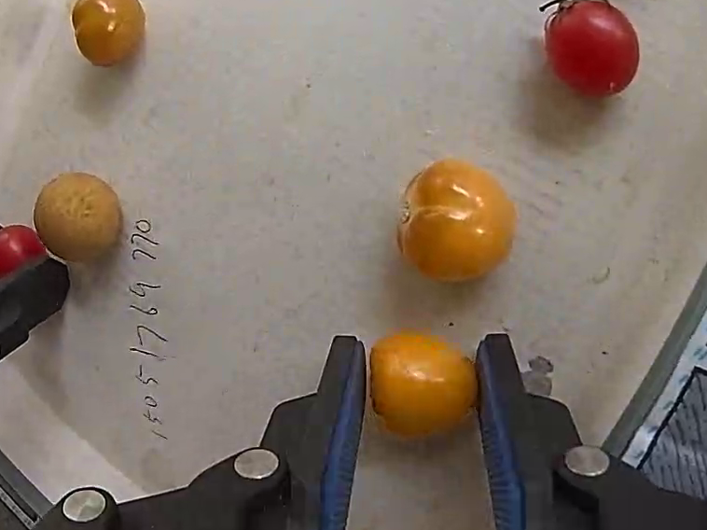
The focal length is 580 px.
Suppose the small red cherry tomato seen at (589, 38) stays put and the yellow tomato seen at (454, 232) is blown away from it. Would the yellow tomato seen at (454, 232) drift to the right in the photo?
No.
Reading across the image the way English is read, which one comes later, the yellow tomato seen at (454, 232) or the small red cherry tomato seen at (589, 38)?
The small red cherry tomato.
